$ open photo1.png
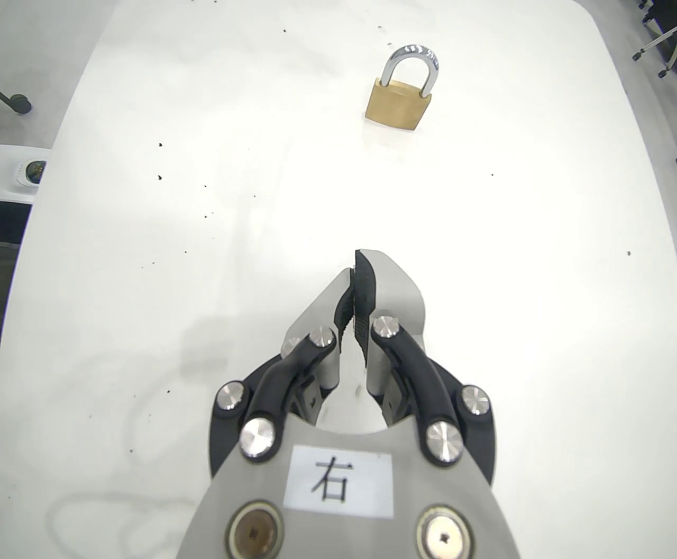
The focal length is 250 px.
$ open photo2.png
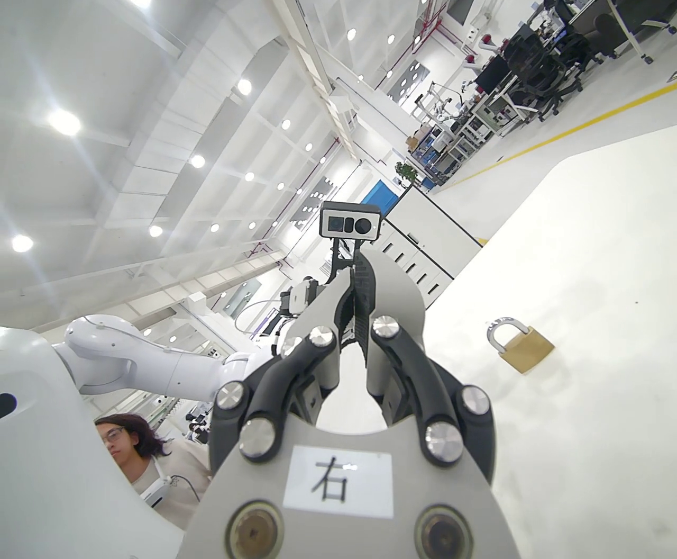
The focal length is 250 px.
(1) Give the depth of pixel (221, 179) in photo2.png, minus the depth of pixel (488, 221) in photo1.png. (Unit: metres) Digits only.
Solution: 4.144
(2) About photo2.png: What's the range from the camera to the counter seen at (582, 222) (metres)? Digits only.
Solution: 0.328
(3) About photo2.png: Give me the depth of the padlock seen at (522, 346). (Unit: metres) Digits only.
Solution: 0.255
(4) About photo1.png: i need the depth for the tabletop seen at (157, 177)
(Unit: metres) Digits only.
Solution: 0.180
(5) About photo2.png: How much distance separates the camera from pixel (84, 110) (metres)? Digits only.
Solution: 2.205
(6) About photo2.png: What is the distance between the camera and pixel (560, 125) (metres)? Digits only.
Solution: 2.691
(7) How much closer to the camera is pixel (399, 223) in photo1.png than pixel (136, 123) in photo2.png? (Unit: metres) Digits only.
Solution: 2.519
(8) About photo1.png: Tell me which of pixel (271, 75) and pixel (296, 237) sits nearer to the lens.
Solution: pixel (296, 237)
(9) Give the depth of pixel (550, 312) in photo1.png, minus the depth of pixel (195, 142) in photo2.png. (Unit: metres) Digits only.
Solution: -3.205
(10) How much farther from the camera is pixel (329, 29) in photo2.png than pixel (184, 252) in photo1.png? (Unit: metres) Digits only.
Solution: 3.640
